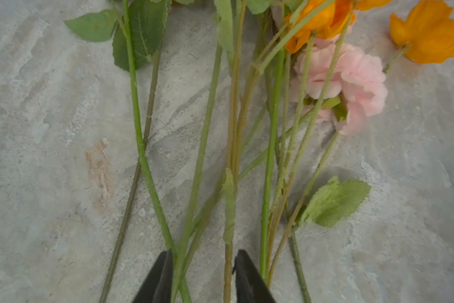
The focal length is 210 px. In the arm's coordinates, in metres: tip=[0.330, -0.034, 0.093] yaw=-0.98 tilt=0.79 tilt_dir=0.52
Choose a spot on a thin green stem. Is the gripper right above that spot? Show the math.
Thin green stem: pixel (181, 251)
Going straight down, the gripper lands at: (194, 243)
Error right in the picture ≈ -0.010 m
Error up in the picture ≈ -0.006 m
Picture right, in the arm's axes = (cos(yaw), sin(yaw)) = (cos(-0.98), sin(-0.98)) = (0.557, -0.830)
Picture up, in the arm's axes = (-sin(yaw), cos(yaw)) = (0.830, 0.557)
Move = error right * picture right + error up * picture up = -0.010 * (0.557, -0.830) + (-0.006) * (0.830, 0.557) = (-0.011, 0.005) m
Goal = tip + move = (0.330, -0.034) + (-0.011, 0.005) = (0.319, -0.029) m
Length of the move = sqrt((-0.011)^2 + 0.005^2) = 0.012 m
Lined up (within 0.02 m)? 0.012 < 0.02, so yes
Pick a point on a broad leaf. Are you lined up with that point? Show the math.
Broad leaf: pixel (92, 27)
Going straight down, the gripper lands at: (194, 243)
Error right in the picture ≈ -0.102 m
Error up in the picture ≈ 0.185 m
Picture right, in the arm's axes = (cos(yaw), sin(yaw)) = (cos(-0.98), sin(-0.98)) = (0.557, -0.830)
Picture up, in the arm's axes = (-sin(yaw), cos(yaw)) = (0.830, 0.557)
Move = error right * picture right + error up * picture up = -0.102 * (0.557, -0.830) + 0.185 * (0.830, 0.557) = (0.097, 0.188) m
Goal = tip + move = (0.330, -0.034) + (0.097, 0.188) = (0.427, 0.154) m
Length of the move = sqrt(0.097^2 + 0.188^2) = 0.212 m
Lined up (within 0.02 m)? 0.212 >= 0.02, so no
